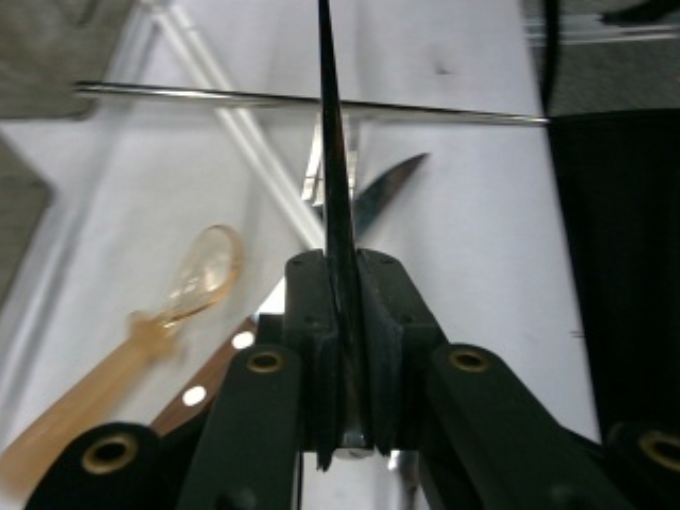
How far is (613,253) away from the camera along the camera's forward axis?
0.837ft

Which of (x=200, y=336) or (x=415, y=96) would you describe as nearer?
(x=200, y=336)

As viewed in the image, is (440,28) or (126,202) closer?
(126,202)

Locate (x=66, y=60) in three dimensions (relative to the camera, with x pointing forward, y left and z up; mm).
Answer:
(227, 142, 101)

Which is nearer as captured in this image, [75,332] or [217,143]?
[75,332]

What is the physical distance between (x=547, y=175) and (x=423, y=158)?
55 mm

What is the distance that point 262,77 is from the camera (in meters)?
0.257

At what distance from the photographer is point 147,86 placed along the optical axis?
0.260 metres

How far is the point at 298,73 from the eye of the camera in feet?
0.840

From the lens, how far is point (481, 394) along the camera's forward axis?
6.6 centimetres

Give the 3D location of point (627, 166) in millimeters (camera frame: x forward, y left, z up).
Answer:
(301, -178, 55)

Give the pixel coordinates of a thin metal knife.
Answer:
[326,128]

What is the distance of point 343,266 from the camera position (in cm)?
10.7

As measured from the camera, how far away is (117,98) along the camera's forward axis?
258 mm

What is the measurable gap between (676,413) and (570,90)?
0.970 m

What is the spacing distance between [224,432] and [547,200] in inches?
7.52

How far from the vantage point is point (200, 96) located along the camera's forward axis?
25.2cm

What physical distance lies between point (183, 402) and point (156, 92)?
17.9 cm
